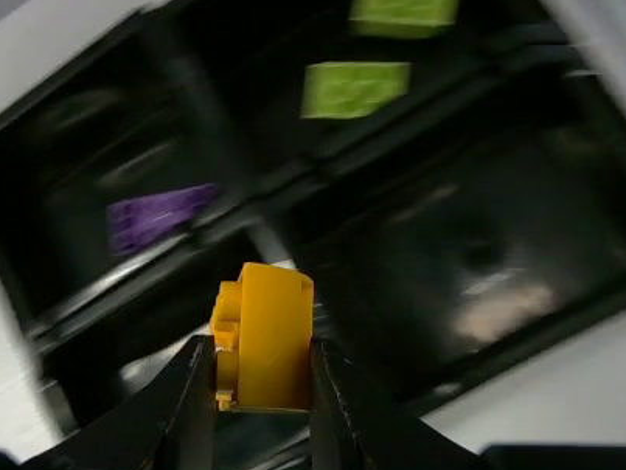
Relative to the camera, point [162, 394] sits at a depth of 0.101 metres.
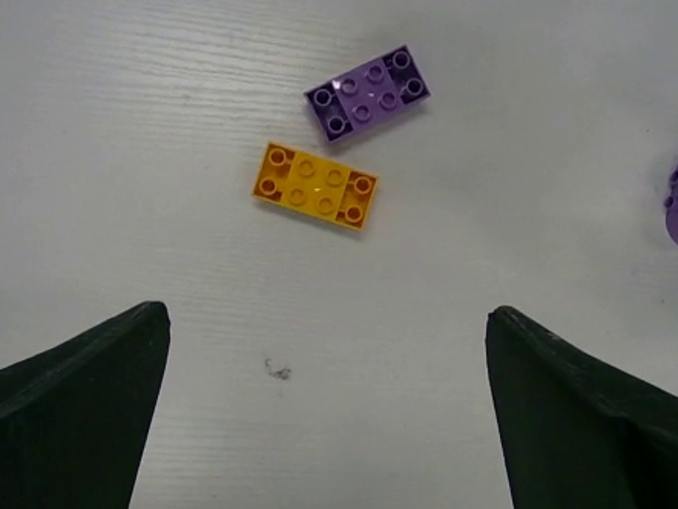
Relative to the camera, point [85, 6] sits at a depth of 0.326 metres.
